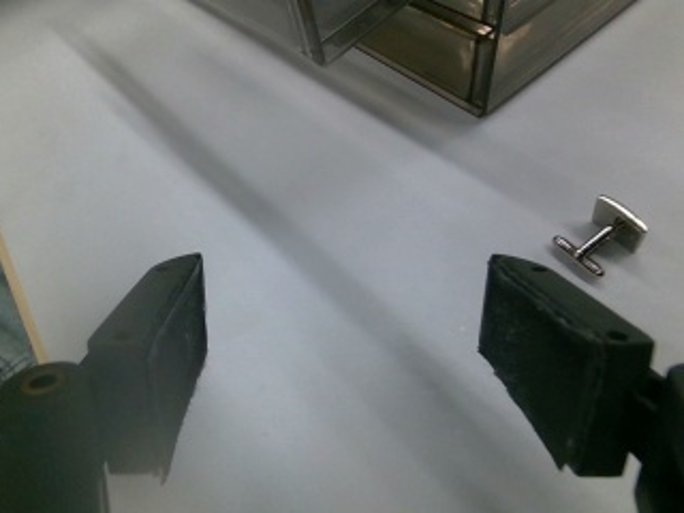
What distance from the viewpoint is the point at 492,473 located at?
0.125 m

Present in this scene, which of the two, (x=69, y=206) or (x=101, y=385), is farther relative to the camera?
(x=69, y=206)

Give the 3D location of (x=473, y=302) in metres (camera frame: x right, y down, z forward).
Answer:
(0.041, 0.014, 0.150)

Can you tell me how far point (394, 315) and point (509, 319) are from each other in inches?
2.43

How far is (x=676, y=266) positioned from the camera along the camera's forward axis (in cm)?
14.7

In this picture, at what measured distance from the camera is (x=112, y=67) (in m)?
0.247

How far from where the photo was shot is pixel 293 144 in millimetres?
196

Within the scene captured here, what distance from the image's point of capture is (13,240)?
0.631ft

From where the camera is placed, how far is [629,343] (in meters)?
0.069

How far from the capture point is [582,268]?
151mm

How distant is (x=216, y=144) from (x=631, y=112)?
16.4 centimetres

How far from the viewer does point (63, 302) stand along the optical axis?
0.563 ft

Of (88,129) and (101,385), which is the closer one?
(101,385)

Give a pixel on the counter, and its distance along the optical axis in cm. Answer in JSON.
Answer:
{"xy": [332, 214], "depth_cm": 17.5}

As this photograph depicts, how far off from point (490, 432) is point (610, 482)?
1.10 inches

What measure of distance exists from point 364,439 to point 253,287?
63mm

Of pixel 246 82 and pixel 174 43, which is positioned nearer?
pixel 246 82

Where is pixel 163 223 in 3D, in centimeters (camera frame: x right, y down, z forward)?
(-7.3, -1.4, 18.4)
